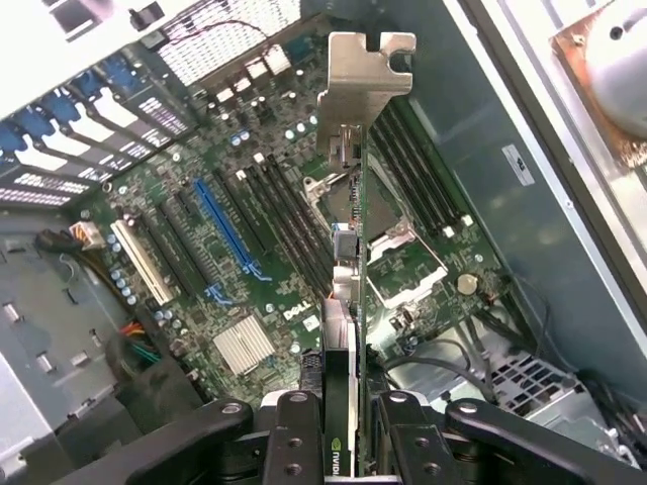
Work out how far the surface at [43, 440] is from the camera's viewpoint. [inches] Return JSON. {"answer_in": 9.0}
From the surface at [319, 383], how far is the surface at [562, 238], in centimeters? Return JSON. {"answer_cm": 21.0}
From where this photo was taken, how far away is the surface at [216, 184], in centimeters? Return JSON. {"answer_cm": 37.0}
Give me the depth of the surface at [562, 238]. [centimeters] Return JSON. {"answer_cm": 25.7}
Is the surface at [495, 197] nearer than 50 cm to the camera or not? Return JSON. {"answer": true}
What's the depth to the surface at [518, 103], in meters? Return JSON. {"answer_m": 0.228}
